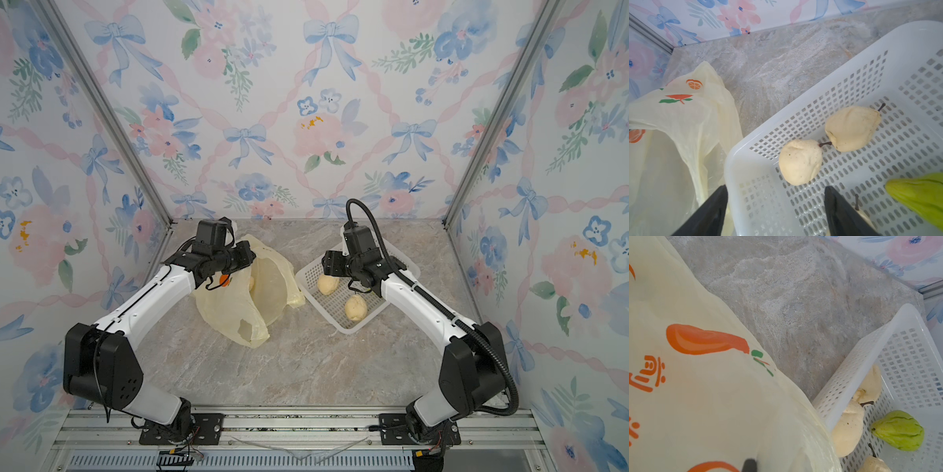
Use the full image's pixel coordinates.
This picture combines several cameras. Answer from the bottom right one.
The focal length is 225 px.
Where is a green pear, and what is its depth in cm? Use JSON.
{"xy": [899, 430], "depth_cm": 40.8}
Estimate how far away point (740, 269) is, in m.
0.335
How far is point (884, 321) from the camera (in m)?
0.528
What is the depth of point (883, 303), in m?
0.540
